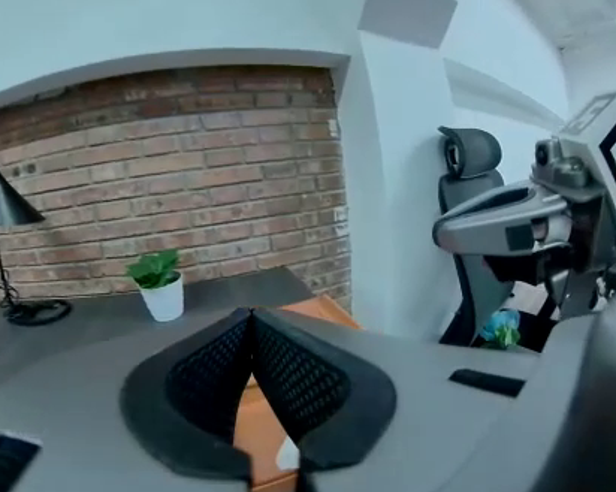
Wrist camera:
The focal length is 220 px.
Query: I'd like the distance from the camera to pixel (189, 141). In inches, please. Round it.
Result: 22
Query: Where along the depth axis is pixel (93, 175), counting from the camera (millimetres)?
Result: 466
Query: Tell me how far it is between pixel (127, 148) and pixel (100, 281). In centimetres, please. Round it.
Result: 45
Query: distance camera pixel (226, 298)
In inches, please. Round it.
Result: 24
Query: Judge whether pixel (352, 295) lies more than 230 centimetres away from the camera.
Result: no
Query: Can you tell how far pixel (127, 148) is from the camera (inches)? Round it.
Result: 19
